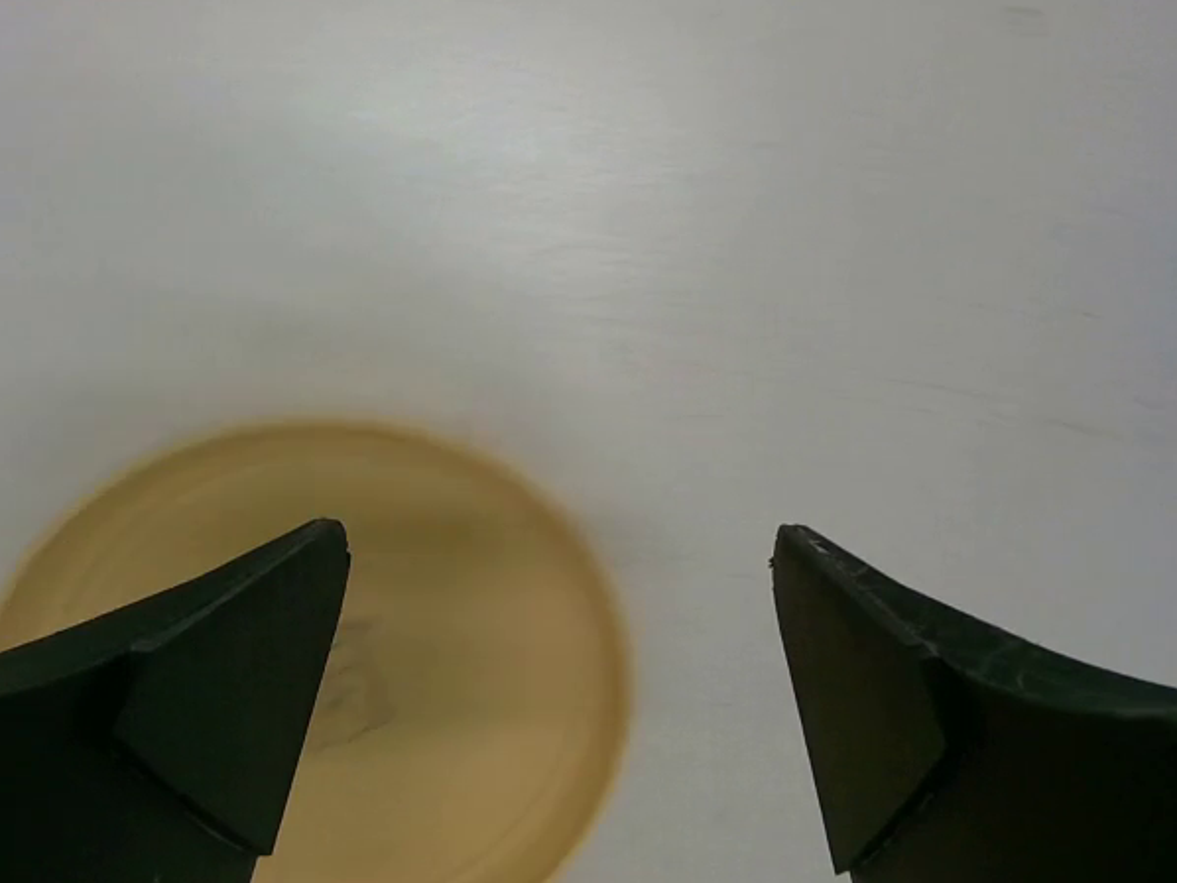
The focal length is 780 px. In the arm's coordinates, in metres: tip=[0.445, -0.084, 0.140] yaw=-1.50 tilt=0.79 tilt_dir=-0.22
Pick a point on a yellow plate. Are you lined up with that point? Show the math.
Yellow plate: at (465, 746)
Spot straight below the gripper: (474, 459)
Offset right in the image ≈ -0.006 m
Offset up in the image ≈ -0.105 m
Image right, in the arm's axes = (cos(yaw), sin(yaw)) = (cos(-1.50), sin(-1.50)) = (0.071, -0.997)
Image up, in the arm's axes = (-sin(yaw), cos(yaw)) = (0.997, 0.071)
Move = offset right * image right + offset up * image up = -0.006 * (0.071, -0.997) + (-0.105) * (0.997, 0.071) = (-0.105, -0.001) m
Goal = tip + move = (0.445, -0.084) + (-0.105, -0.001) = (0.340, -0.085) m
Length of the move = sqrt((-0.105)^2 + (-0.001)^2) = 0.105 m
Lined up (within 0.02 m)? 0.105 >= 0.02, so no
